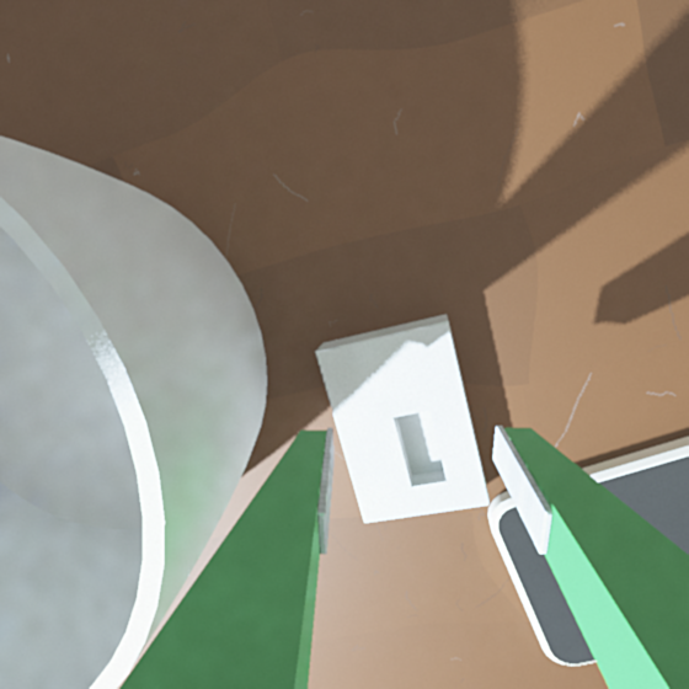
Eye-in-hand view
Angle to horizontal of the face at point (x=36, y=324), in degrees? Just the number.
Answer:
0
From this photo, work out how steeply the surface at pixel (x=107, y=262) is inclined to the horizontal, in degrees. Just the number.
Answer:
88
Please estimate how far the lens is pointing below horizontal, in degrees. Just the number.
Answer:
74
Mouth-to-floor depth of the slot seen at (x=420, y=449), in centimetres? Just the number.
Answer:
0.8
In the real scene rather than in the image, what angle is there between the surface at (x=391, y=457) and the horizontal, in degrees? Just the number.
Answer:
0
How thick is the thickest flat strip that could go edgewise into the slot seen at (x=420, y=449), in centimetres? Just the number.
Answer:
1.2
